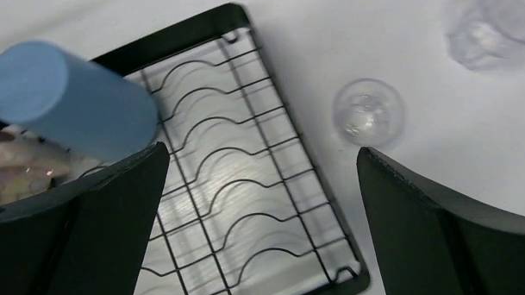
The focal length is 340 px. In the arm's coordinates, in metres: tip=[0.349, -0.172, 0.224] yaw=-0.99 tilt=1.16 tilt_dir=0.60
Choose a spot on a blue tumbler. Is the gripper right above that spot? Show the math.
Blue tumbler: at (58, 95)
Where the gripper would land: (278, 184)
Offset right in the image ≈ -0.144 m
Offset up in the image ≈ 0.047 m
Image right, in the arm's axes = (cos(yaw), sin(yaw)) = (cos(-0.99), sin(-0.99)) = (0.549, -0.836)
Image up, in the arm's axes = (-sin(yaw), cos(yaw)) = (0.836, 0.549)
Move = offset right × image right + offset up × image up = -0.144 × (0.549, -0.836) + 0.047 × (0.836, 0.549) = (-0.040, 0.146) m
Target = tip + move = (0.349, -0.172) + (-0.040, 0.146) = (0.309, -0.026) m
Length of the move = √((-0.040)² + 0.146²) = 0.151 m
Lined up (within 0.02 m)? 0.151 ≥ 0.02, so no
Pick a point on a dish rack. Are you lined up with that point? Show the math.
Dish rack: at (252, 239)
Where the gripper would land: (278, 184)
Offset right in the image ≈ -0.026 m
Offset up in the image ≈ -0.055 m
Image right, in the arm's axes = (cos(yaw), sin(yaw)) = (cos(-0.99), sin(-0.99)) = (0.549, -0.836)
Image up, in the arm's axes = (-sin(yaw), cos(yaw)) = (0.836, 0.549)
Move = offset right × image right + offset up × image up = -0.026 × (0.549, -0.836) + (-0.055) × (0.836, 0.549) = (-0.060, -0.008) m
Target = tip + move = (0.349, -0.172) + (-0.060, -0.008) = (0.289, -0.180) m
Length of the move = √((-0.060)² + (-0.008)²) = 0.061 m
Lined up (within 0.02 m)? 0.061 ≥ 0.02, so no
